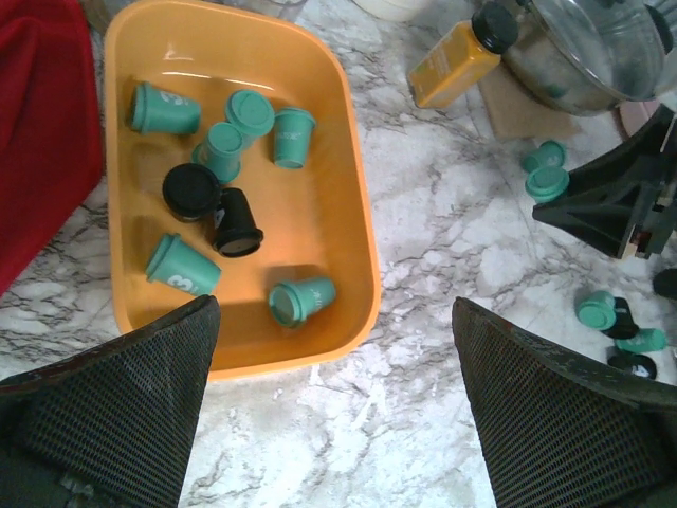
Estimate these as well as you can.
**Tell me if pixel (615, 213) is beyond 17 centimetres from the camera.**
Yep

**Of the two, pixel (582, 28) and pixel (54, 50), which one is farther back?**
pixel (582, 28)

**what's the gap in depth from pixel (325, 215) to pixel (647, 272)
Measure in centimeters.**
22.5

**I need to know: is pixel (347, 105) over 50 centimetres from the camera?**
Nope

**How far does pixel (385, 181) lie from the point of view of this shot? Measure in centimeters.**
39.2

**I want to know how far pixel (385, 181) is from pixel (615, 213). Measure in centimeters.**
19.0

